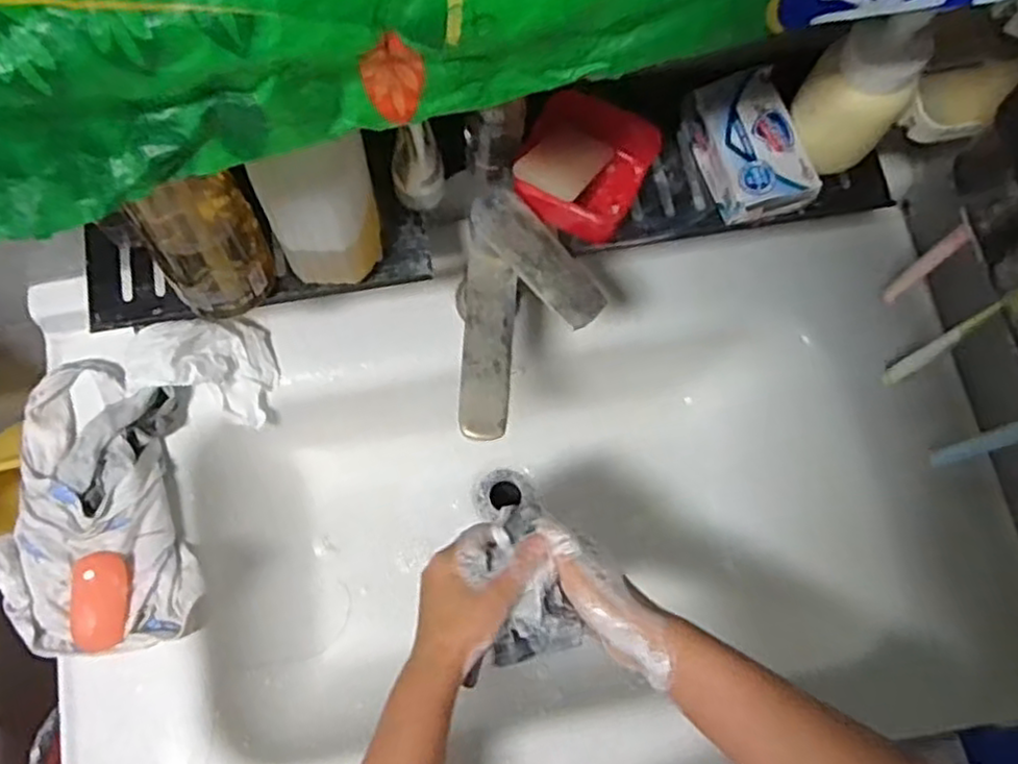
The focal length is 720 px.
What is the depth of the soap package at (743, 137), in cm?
51.6
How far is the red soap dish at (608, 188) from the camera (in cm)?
51.7
